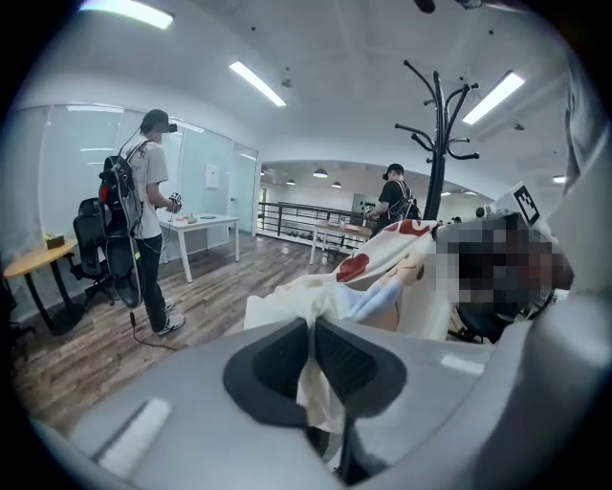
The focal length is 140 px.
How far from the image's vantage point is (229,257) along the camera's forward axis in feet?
7.856

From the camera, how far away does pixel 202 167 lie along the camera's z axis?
6.809ft

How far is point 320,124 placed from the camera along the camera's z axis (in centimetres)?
274.1

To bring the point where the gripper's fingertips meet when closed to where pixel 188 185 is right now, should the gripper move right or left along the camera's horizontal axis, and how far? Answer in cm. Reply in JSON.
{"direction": "left", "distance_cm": 211.0}

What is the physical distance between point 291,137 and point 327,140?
3.072 ft

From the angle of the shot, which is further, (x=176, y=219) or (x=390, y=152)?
(x=390, y=152)

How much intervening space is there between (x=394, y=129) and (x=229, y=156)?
3589mm

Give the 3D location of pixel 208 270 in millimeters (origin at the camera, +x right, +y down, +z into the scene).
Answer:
(-1521, 344, 1896)

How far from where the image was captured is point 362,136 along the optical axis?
2.571 m

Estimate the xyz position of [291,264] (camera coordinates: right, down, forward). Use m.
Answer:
(-0.328, 0.301, 2.503)

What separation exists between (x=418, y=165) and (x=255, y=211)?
413.7cm

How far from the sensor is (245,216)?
377.5cm

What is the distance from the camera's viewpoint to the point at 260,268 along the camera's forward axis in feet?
7.279

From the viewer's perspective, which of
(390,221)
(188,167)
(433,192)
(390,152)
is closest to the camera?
(433,192)

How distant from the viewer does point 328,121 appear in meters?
2.658

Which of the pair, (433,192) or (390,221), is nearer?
(433,192)

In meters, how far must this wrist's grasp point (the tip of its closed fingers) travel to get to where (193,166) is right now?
3.102

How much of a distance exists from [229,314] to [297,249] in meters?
2.258

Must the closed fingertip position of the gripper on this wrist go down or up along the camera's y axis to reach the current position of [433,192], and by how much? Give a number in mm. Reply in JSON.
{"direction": "up", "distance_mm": 246}

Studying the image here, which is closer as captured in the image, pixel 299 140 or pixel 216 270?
pixel 216 270

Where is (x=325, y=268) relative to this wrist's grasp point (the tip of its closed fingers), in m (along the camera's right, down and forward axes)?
(0.275, 0.320, 2.427)

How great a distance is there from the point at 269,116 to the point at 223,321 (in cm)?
442.5

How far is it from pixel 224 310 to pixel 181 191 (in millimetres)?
2126

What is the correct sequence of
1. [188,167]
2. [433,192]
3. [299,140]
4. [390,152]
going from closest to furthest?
[433,192] → [188,167] → [390,152] → [299,140]

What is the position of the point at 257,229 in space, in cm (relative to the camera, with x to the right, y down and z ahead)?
(-161.9, -57.3, 429.8)

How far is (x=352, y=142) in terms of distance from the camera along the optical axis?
2.681 m

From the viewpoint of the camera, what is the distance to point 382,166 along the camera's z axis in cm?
262.9
